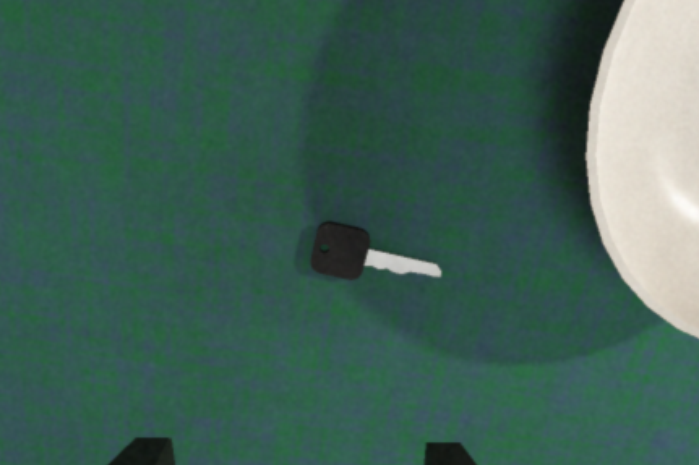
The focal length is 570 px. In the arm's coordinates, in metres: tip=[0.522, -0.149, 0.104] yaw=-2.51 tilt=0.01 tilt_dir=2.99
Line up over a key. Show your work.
Key: pixel (359, 255)
Spot straight below the gripper: (320, 268)
Gap right in the picture: about 0.016 m
Gap up in the picture: about 0.005 m
Picture right, in the arm's axes = (cos(yaw), sin(yaw)) = (cos(-2.51), sin(-2.51)) = (-0.807, -0.590)
Picture up, in the arm's axes = (-sin(yaw), cos(yaw)) = (0.590, -0.807)
Move = gap right * picture right + gap up * picture up = 0.016 * (-0.807, -0.590) + 0.005 * (0.590, -0.807) = (-0.010, -0.013) m
New position = tip + move = (0.522, -0.149) + (-0.010, -0.013) = (0.512, -0.162) m
Distance to move = sqrt((-0.010)^2 + (-0.013)^2) = 0.016 m
Lined up before the move (within 0.02 m)? 0.016 < 0.02, so yes
